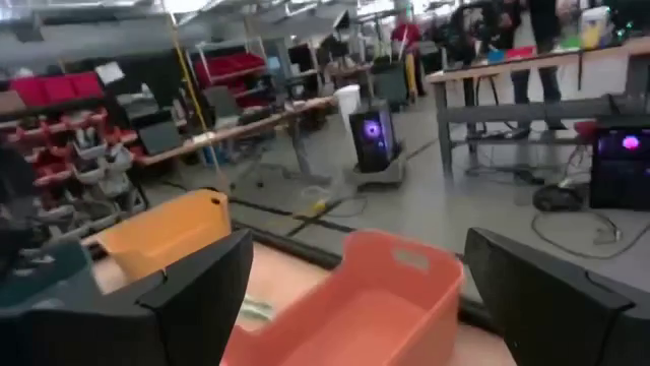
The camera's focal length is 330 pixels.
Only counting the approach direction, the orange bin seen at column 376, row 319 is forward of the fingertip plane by 18.9 cm.
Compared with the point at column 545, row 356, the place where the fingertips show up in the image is higher.
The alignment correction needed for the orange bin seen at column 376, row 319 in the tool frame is 4.3 cm to the right and 20.8 cm down.
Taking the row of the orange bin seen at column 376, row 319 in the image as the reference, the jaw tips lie above it.
